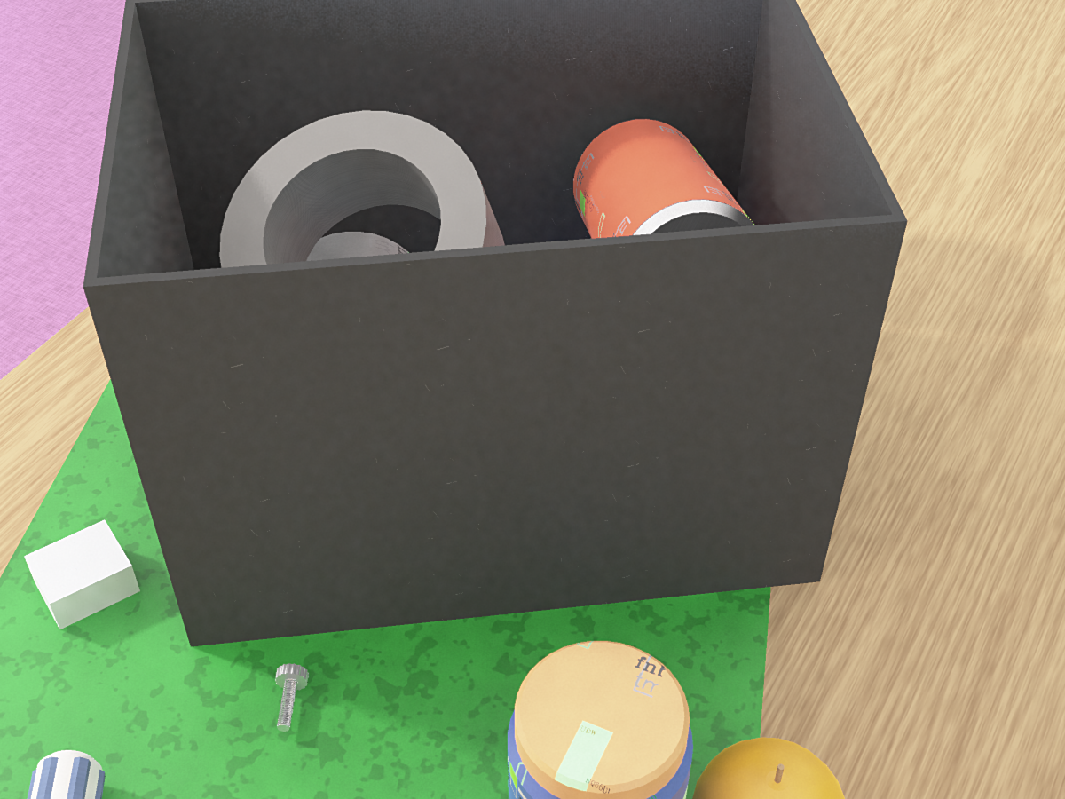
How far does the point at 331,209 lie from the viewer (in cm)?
62.6

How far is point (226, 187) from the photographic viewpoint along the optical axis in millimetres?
707

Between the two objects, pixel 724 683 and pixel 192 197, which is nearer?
pixel 724 683

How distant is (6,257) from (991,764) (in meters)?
1.52

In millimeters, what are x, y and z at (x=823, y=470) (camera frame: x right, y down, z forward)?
(128, 31, 617)

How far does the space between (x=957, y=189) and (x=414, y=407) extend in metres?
0.49

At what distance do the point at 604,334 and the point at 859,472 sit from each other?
0.24 metres

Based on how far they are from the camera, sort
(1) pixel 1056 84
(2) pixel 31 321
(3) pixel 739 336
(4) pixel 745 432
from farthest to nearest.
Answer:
(2) pixel 31 321, (1) pixel 1056 84, (4) pixel 745 432, (3) pixel 739 336

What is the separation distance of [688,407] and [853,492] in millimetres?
178

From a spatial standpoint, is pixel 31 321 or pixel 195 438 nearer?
pixel 195 438

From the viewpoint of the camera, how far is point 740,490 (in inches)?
24.39

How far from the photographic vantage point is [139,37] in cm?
63.4

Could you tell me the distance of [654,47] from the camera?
0.68m

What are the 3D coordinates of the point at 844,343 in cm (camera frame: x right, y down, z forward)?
(12.5, -2.3, 56.2)

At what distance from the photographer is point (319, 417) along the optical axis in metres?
0.55

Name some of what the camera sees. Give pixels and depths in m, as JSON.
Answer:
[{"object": "block", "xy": [82, 573], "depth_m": 0.654}]

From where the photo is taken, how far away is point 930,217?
34.50 inches

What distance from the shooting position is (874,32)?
1030 mm
